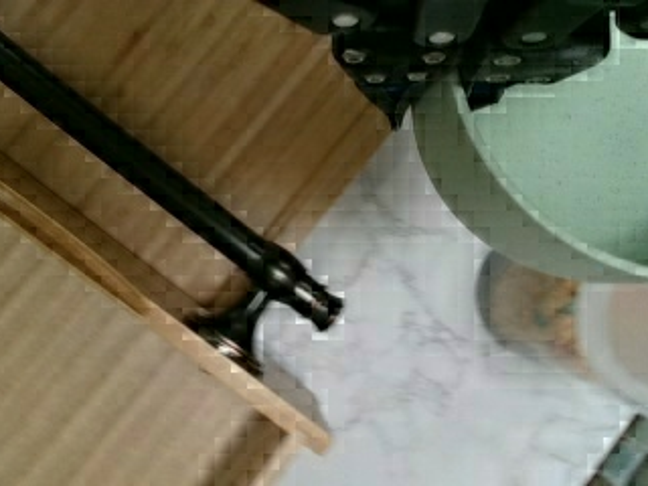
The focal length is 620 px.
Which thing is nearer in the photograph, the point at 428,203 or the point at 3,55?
the point at 3,55

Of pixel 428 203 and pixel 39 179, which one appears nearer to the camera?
pixel 39 179

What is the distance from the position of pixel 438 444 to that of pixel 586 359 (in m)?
0.163

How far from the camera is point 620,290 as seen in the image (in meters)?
0.316

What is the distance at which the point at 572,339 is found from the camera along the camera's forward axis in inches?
12.94

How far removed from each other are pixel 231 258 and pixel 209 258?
66mm

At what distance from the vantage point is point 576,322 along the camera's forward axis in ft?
1.055

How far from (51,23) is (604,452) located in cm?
48.4

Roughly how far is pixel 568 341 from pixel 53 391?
12.15 inches

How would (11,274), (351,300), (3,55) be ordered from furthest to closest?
(351,300) → (11,274) → (3,55)

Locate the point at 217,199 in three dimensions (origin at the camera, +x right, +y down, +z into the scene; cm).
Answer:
(-7.0, -2.9, 41.0)

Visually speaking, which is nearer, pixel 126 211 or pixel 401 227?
pixel 126 211

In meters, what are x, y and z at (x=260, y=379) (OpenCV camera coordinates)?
(-0.034, 0.072, 0.328)

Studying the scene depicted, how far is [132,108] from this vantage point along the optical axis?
0.402m

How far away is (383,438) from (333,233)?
5.86 inches

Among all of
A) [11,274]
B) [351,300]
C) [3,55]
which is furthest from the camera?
[351,300]

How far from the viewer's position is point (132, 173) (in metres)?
0.340

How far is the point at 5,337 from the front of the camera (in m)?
0.389

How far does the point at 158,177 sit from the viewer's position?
1.120 ft

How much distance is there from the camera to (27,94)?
0.333 metres

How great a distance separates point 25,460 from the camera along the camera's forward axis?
15.41 inches

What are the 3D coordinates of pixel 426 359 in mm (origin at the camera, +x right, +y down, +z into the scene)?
(72, 83, 449)

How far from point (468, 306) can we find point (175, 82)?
25.5 cm
